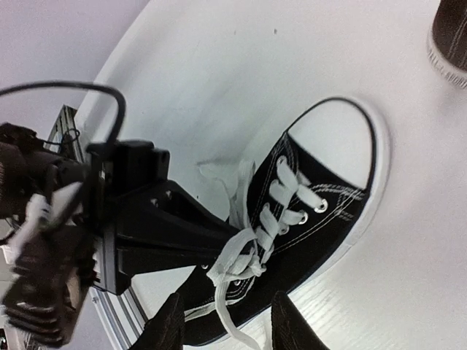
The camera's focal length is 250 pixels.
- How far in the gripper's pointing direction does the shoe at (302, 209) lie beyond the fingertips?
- approximately 7.3 centimetres
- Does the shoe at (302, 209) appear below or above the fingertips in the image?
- above
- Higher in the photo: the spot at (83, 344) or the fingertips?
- the fingertips
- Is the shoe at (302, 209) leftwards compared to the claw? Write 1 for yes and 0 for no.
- 0
